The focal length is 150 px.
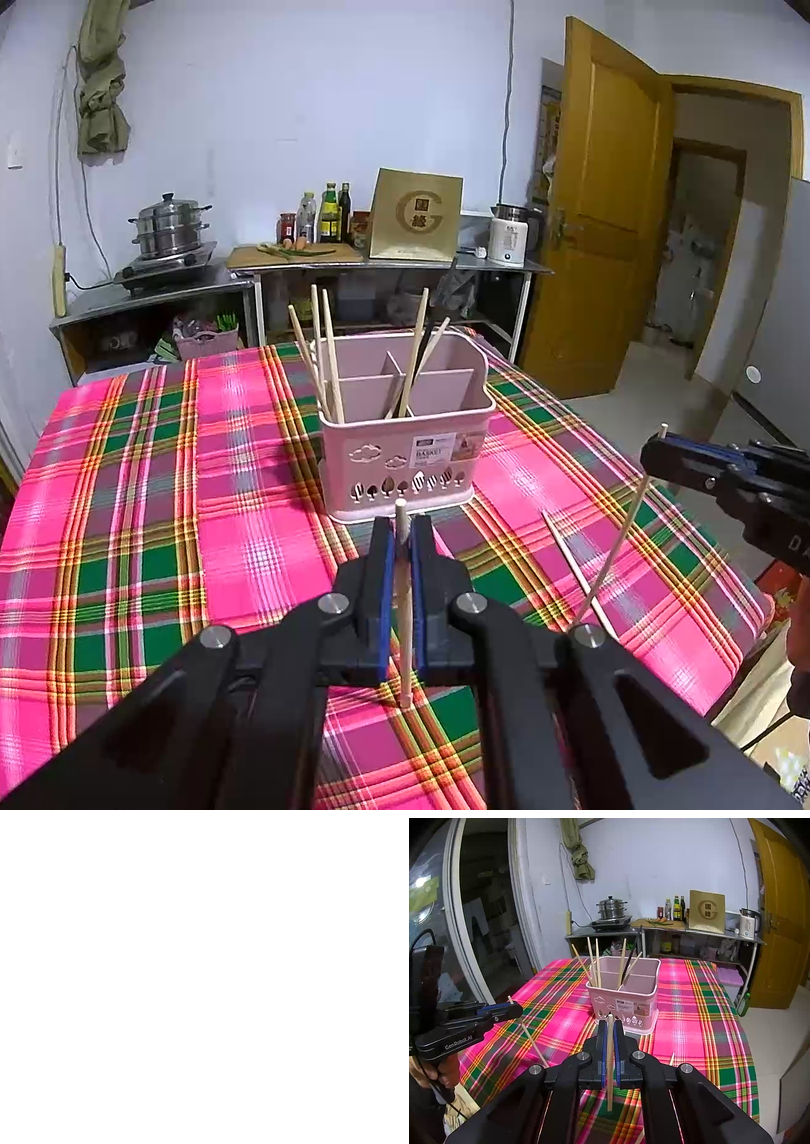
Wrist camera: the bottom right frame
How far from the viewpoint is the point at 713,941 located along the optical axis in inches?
49.35

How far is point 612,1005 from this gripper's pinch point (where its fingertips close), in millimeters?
196

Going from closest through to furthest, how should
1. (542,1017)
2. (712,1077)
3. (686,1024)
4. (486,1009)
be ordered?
(486,1009)
(712,1077)
(686,1024)
(542,1017)

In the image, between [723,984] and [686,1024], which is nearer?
[686,1024]

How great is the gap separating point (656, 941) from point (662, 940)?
0.200 feet

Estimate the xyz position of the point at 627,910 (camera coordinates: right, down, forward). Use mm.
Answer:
(208, -820, 1527)

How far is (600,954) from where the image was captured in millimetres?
1520

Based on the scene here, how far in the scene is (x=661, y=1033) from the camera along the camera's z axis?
323 millimetres

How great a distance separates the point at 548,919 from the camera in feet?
3.90

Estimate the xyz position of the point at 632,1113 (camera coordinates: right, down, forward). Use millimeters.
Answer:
(39, 207, 185)

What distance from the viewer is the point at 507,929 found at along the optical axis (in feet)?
8.00

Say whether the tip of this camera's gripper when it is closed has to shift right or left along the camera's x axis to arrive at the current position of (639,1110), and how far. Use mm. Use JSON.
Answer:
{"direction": "right", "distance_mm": 49}

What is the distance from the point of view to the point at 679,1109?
5.0 cm

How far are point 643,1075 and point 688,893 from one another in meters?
1.66

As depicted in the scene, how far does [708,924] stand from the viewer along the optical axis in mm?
916

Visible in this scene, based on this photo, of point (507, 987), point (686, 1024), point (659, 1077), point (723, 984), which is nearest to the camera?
point (659, 1077)

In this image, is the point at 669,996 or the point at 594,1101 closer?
the point at 594,1101

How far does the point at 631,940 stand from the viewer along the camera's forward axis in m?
1.28

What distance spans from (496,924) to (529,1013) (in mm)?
2993

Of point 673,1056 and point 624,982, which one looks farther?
point 624,982

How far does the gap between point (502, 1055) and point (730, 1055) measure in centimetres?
54.4

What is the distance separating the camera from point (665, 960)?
0.64 metres

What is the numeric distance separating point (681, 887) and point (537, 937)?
1433 mm

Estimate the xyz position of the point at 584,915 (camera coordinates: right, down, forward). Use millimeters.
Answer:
(-274, -808, 1626)

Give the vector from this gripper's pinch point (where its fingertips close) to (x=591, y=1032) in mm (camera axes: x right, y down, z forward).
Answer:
(-39, 73, 225)

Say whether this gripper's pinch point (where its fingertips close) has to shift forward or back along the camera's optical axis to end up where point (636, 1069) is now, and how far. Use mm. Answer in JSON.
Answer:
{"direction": "back", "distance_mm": 58}

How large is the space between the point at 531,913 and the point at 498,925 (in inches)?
82.43
